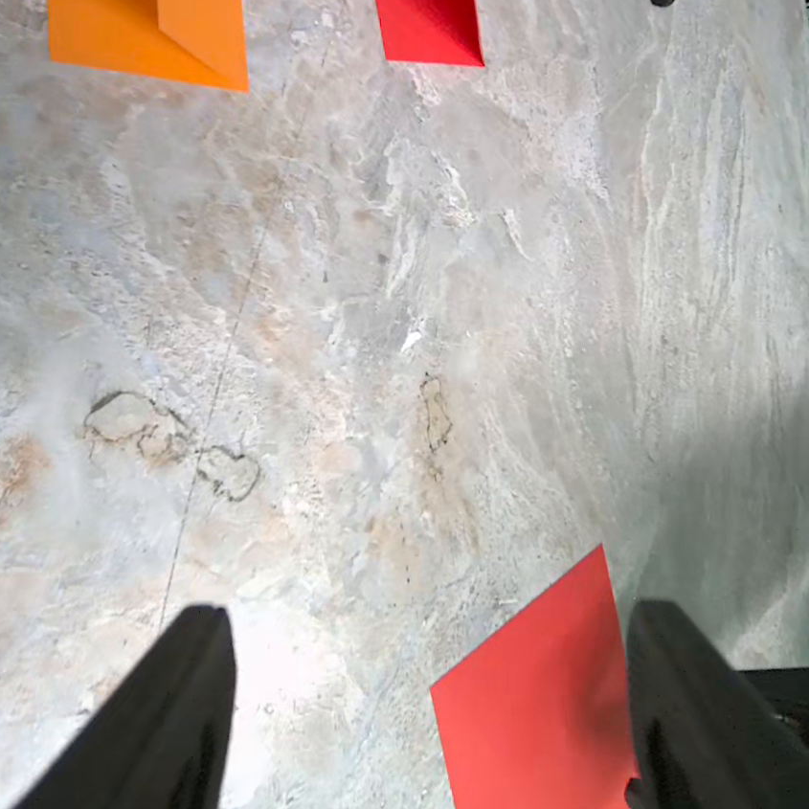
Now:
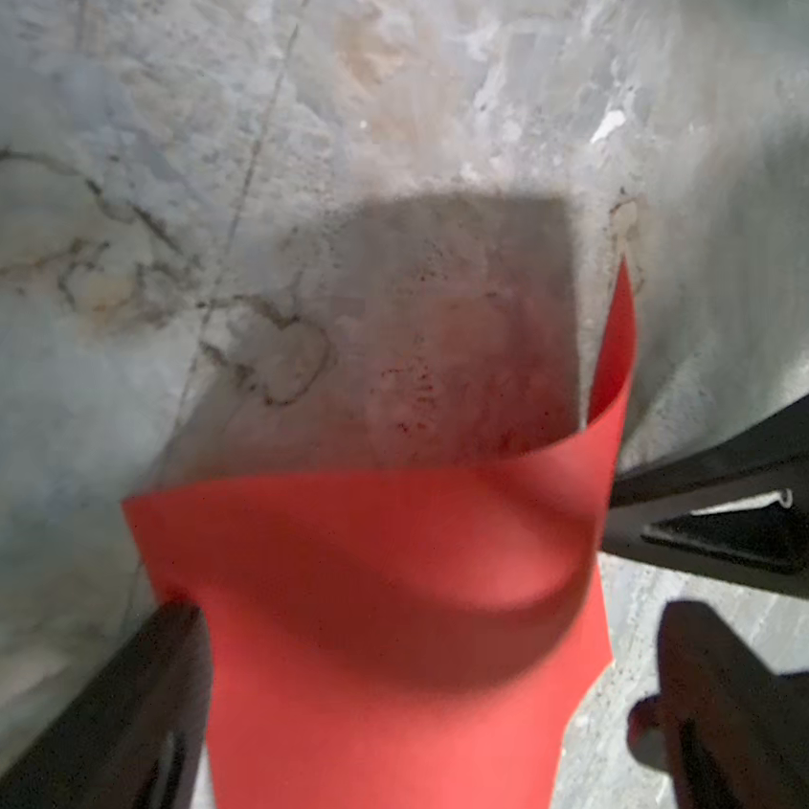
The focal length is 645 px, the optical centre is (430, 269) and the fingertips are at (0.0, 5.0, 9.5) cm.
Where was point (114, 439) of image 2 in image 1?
[158, 518]
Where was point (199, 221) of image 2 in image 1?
[195, 412]
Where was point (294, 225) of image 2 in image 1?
[239, 410]
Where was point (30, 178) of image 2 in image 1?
[127, 401]
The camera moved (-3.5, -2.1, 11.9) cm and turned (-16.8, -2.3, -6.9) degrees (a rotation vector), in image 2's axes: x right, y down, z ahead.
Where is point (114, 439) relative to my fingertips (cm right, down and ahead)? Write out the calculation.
In image 1: (158, 518)
Lens distortion: small, but non-square pixels can throw off triangulation
Estimated depth ≈ 8.8 cm
Right of the camera = (x - centre x) × depth / focal length = (114 - 430) × 8.8 / 645 = -4.3 cm
Down from the camera = (y - centre y) × depth / focal length = (439 - 269) × 8.8 / 645 = 2.3 cm
From the fingertips = (right, down, depth) - fingertips = (-4.3, 2.3, 8.8) - (0.0, 5.0, 9.5) = (-4.3, -2.7, -0.7) cm
Is that point where the fingertips would close? no
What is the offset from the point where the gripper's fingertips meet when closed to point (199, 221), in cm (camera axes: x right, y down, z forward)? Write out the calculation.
In image 1: (195, 412)
Lens distortion: small, but non-square pixels can throw off triangulation
Estimated depth ≈ 9.1 cm
Right of the camera = (x - centre x) × depth / focal length = (199 - 430) × 9.1 / 645 = -3.3 cm
Down from the camera = (y - centre y) × depth / focal length = (221 - 269) × 9.1 / 645 = -0.7 cm
From the fingertips = (right, down, depth) - fingertips = (-3.3, -0.7, 9.1) - (0.0, 5.0, 9.5) = (-3.3, -5.7, -0.4) cm
Is that point where the fingertips would close? no
